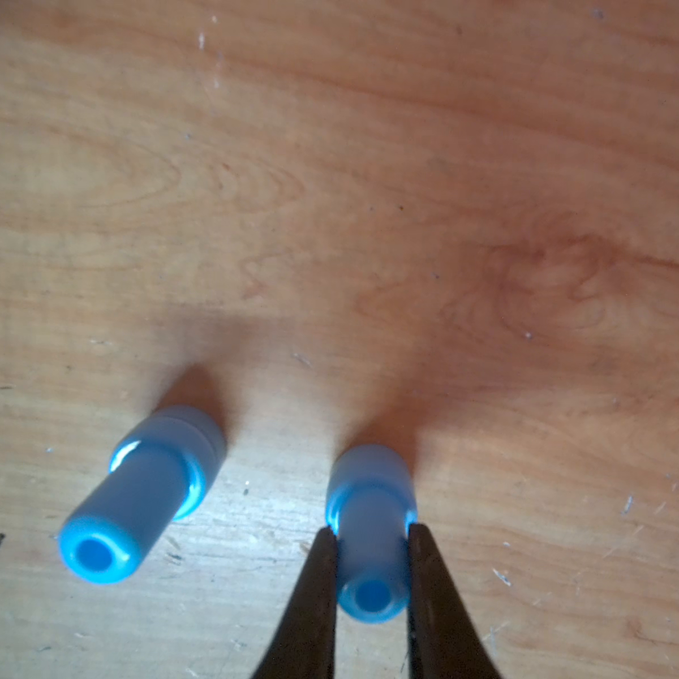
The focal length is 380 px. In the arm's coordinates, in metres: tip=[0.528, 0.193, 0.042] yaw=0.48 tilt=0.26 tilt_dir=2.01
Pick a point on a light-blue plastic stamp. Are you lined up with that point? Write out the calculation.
Light-blue plastic stamp: at (371, 487)
Spot straight below the gripper: (377, 548)
Gap right in the image ≈ -0.001 m
Gap up in the image ≈ 0.011 m
Image right, in the arm's axes = (cos(yaw), sin(yaw)) = (cos(0.48), sin(0.48)) = (0.887, 0.462)
Image up, in the arm's axes = (-sin(yaw), cos(yaw)) = (-0.462, 0.887)
Move = gap right × image right + gap up × image up = -0.001 × (0.887, 0.462) + 0.011 × (-0.462, 0.887) = (-0.006, 0.009) m
Goal = tip + move = (0.528, 0.193) + (-0.006, 0.009) = (0.522, 0.202) m
Distance to move = √((-0.006)² + 0.009²) = 0.011 m
Lined up (within 0.02 m)? 0.011 < 0.02, so yes
